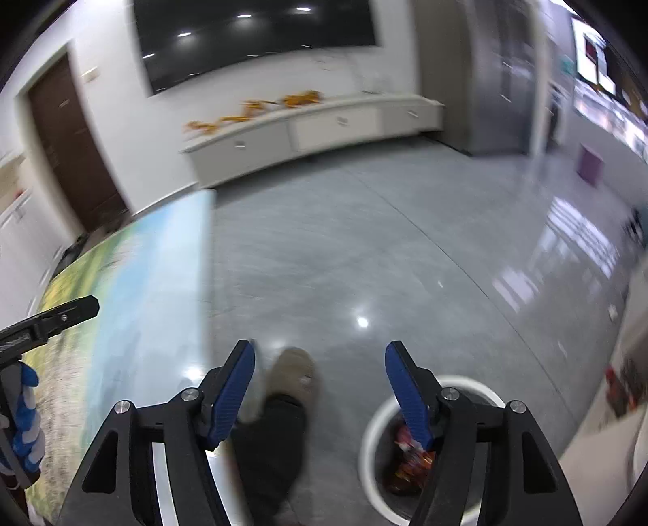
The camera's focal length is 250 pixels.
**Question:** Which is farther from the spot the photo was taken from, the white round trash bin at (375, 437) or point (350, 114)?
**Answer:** point (350, 114)

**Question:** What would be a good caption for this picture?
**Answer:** A gripper with blue-tipped fingers reaches out over a shiny grey floor in a bright living space.

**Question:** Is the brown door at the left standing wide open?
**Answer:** No, it's closed.

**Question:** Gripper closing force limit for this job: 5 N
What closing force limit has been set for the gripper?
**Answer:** 5 N

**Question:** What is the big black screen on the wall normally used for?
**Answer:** It is normally used for watching shows, films and other video.

